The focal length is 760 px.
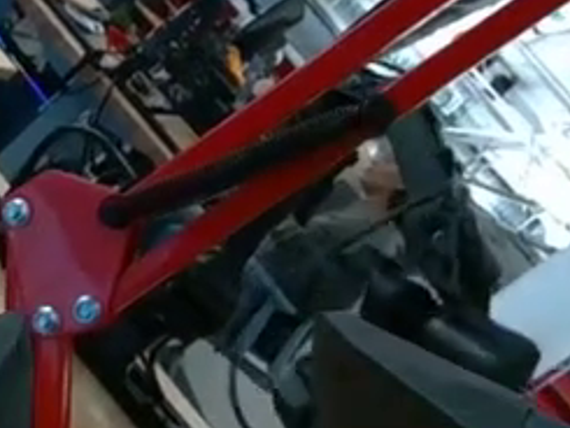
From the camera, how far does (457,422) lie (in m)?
0.076

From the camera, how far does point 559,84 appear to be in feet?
17.587

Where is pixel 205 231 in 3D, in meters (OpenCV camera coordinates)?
(-0.026, 0.006, 0.241)

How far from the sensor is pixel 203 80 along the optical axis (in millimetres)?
3101

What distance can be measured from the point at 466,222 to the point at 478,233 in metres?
0.016

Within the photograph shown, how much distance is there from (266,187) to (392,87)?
4.7cm

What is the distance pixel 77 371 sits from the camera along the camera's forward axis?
2.433ft

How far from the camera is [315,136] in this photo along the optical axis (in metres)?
0.232

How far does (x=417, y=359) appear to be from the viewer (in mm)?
93

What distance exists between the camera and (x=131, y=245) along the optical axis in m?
0.240

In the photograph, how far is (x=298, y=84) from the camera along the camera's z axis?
0.254 metres

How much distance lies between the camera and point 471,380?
0.289 ft

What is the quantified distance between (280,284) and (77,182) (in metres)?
2.408

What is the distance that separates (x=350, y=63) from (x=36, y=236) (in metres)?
0.116

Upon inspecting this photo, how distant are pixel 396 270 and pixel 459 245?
0.171ft

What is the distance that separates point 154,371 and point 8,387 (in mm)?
756

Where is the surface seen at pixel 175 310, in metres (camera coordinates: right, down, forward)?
(-0.112, 0.098, 0.765)

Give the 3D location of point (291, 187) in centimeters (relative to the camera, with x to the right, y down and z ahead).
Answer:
(0.1, -0.8, 23.9)
